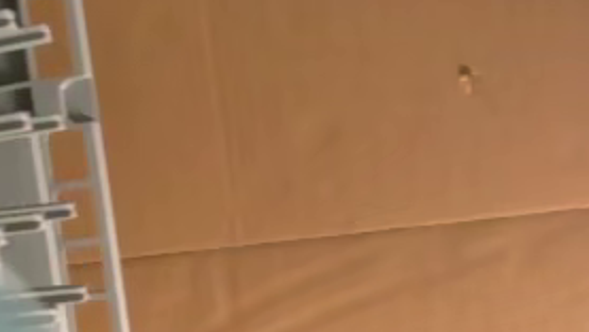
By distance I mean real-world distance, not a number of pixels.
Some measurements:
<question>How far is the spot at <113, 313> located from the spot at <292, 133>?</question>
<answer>Roughly 8.7 inches</answer>
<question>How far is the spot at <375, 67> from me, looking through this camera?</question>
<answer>Roughly 23.1 inches</answer>
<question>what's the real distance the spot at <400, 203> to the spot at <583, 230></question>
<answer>Roughly 5.4 inches</answer>
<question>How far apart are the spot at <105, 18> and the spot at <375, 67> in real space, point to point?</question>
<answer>Roughly 9.0 inches</answer>
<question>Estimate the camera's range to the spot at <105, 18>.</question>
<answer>Roughly 23.3 inches</answer>
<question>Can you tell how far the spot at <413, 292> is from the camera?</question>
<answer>Roughly 23.4 inches</answer>
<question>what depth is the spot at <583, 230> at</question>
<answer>Roughly 23.1 inches</answer>
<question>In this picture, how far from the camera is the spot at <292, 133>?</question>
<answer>Roughly 23.3 inches</answer>
